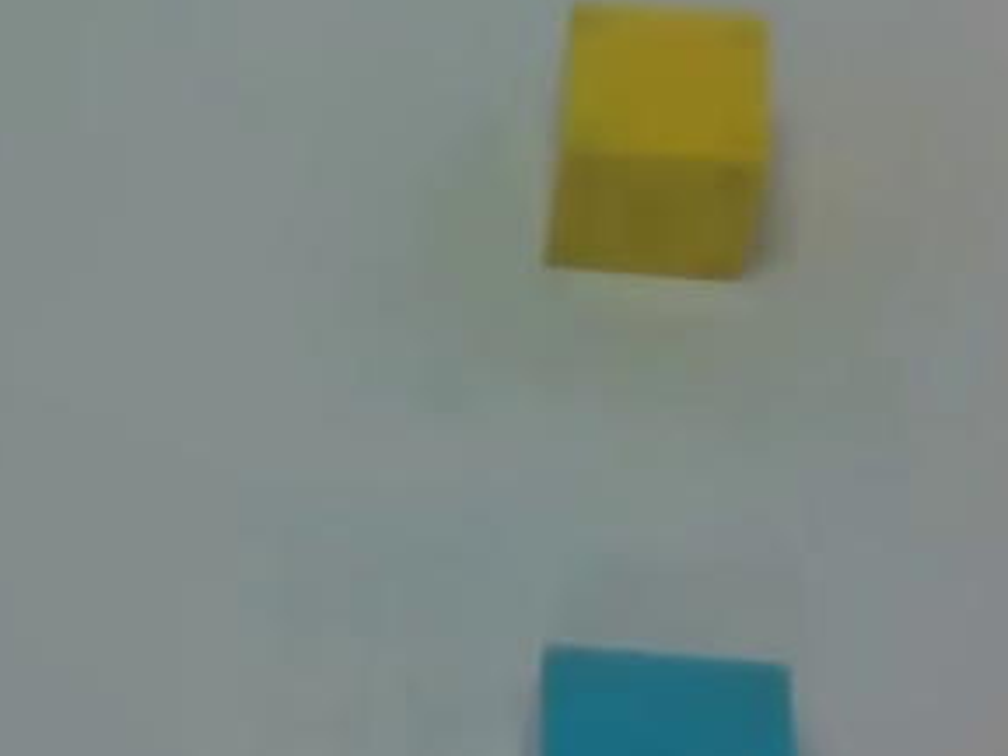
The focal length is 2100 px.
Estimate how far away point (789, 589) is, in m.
0.39
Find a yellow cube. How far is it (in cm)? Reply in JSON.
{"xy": [663, 152], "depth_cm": 40.7}
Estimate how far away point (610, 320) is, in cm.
42.5
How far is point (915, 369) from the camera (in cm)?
41.7
